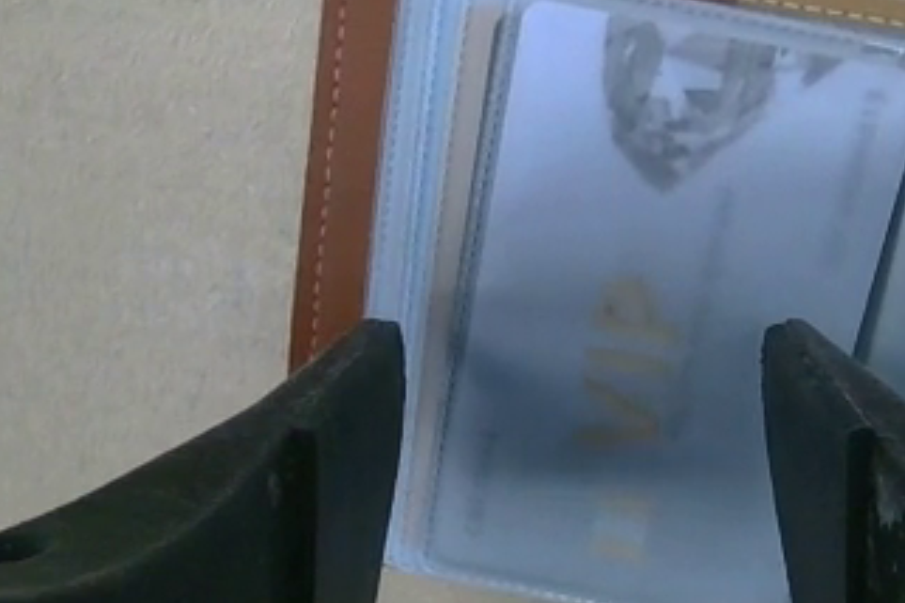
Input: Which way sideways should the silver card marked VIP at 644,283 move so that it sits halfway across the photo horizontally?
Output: left
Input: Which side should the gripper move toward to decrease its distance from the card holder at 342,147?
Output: left
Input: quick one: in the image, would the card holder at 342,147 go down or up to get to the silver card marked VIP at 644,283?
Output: down
